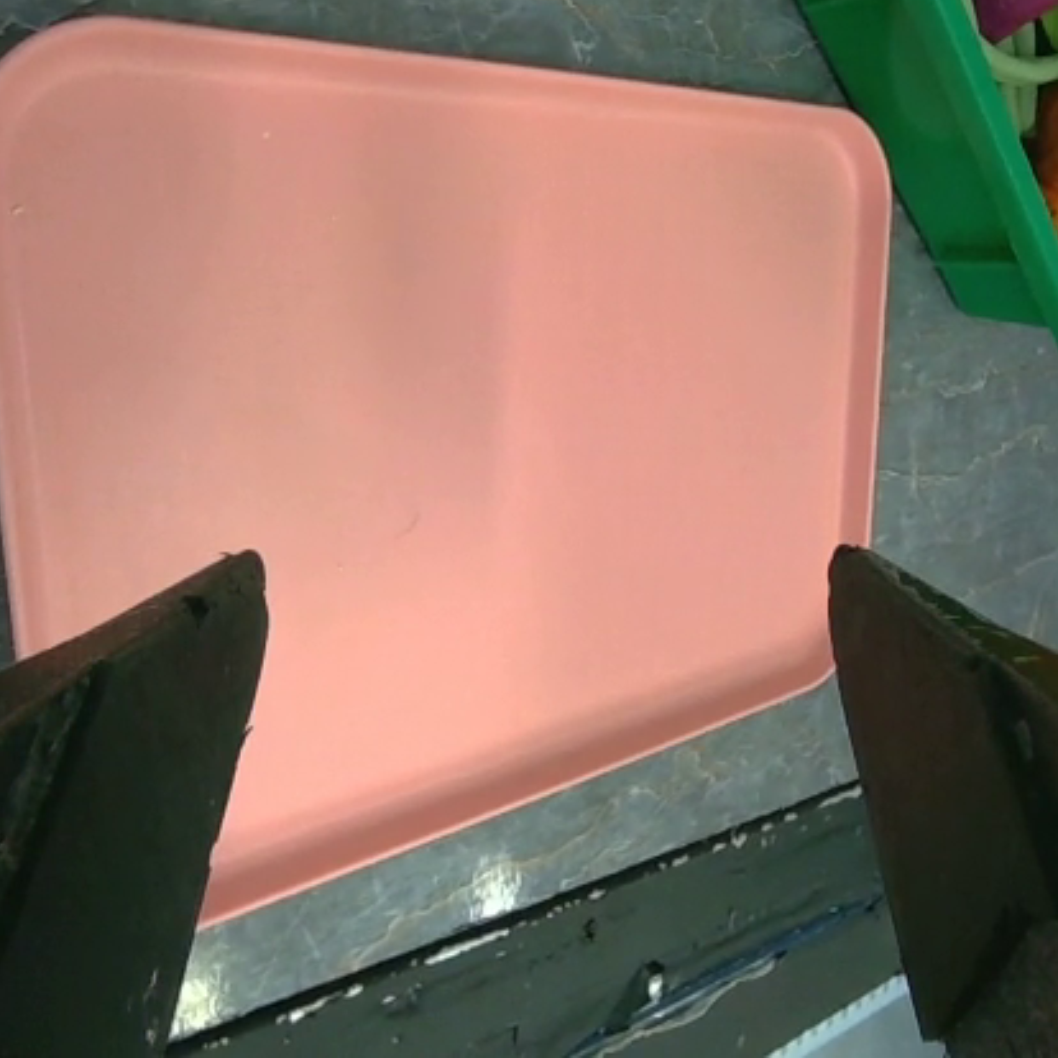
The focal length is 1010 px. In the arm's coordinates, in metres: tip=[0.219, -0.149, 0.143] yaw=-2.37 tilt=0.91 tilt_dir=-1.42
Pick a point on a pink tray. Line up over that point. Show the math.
Pink tray: at (504, 348)
Where the gripper would land: (234, 458)
Error right in the picture ~ 0.082 m
Error up in the picture ~ 0.023 m
Picture right, in the arm's axes = (cos(yaw), sin(yaw)) = (cos(-2.37), sin(-2.37)) = (-0.717, -0.697)
Picture up, in the arm's axes = (-sin(yaw), cos(yaw)) = (0.697, -0.717)
Move = error right * picture right + error up * picture up = 0.082 * (-0.717, -0.697) + 0.023 * (0.697, -0.717) = (-0.043, -0.074) m
Target = tip + move = (0.219, -0.149) + (-0.043, -0.074) = (0.176, -0.223) m
Distance to move = sqrt((-0.043)**2 + (-0.074)**2) = 0.086 m
Lined up already (within 0.02 m)? 0.086 >= 0.02, so no
